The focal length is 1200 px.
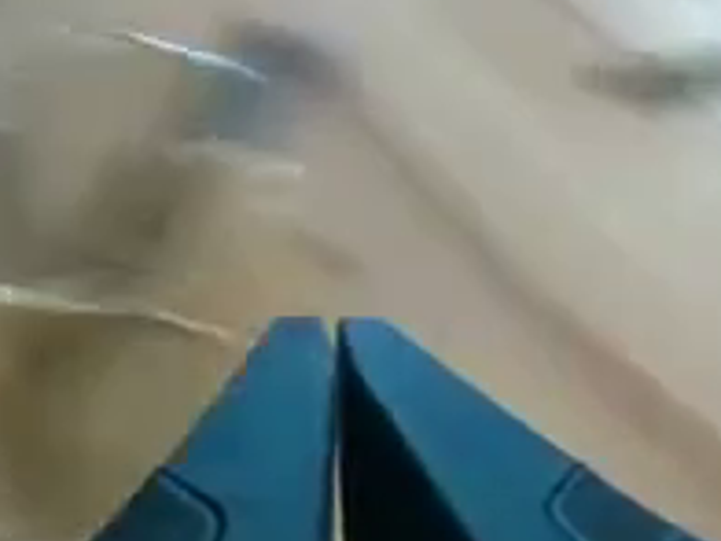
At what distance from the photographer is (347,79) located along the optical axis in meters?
0.41

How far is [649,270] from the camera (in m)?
0.36

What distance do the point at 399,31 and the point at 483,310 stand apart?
130 mm

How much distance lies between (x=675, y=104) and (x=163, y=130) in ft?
0.68

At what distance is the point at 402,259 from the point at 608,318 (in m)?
0.06

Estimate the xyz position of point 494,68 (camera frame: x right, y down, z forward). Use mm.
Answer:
(45, -71, 417)

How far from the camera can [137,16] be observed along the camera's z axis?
0.43m

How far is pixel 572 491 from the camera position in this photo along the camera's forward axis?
0.247 ft

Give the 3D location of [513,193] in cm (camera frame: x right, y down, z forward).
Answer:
(4.6, -2.5, 37.6)

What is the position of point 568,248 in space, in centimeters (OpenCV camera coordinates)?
(6.0, -0.7, 36.3)

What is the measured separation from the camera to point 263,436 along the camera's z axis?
8.1cm

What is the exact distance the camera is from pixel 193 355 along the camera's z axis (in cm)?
32.0

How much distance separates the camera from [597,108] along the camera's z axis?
1.326 ft

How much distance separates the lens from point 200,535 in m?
0.07

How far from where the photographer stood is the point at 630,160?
1.274ft

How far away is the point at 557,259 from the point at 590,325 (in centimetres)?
2.6
